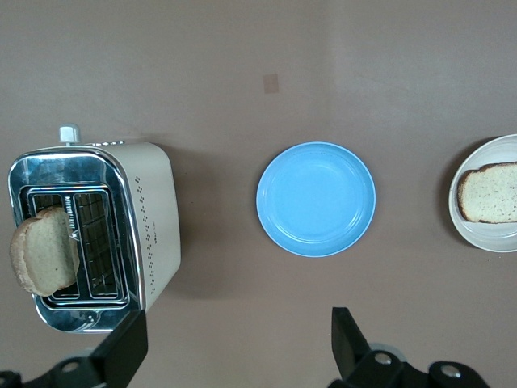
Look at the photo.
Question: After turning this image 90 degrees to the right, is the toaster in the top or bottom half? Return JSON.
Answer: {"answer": "top"}

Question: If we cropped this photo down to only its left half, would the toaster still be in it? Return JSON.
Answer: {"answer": "yes"}

